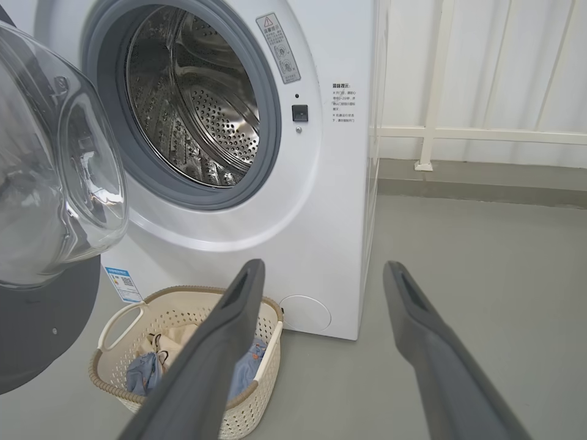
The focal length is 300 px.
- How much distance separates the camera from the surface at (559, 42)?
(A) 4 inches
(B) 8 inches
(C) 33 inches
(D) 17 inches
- C
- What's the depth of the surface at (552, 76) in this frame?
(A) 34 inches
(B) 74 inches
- A
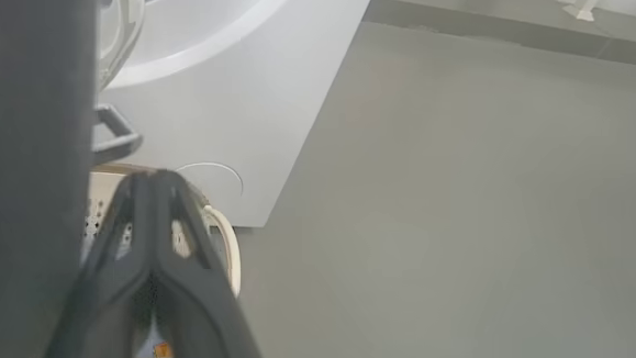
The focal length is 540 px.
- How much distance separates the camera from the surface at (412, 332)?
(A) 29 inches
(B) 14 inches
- A
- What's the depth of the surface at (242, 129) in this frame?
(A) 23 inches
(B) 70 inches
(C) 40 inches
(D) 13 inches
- A
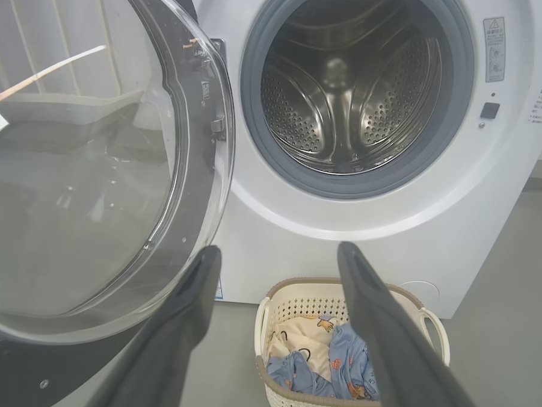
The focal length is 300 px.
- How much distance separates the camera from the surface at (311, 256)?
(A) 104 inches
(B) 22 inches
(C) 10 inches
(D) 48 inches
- B
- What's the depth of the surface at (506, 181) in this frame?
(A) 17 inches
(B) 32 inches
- A
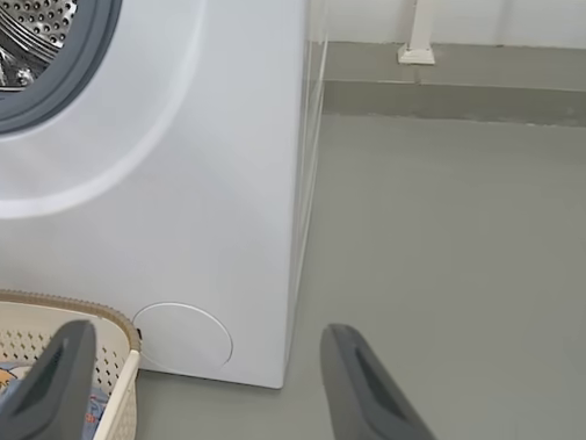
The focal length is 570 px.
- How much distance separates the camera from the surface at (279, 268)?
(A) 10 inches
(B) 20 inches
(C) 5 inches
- B
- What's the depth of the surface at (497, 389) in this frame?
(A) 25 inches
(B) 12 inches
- A
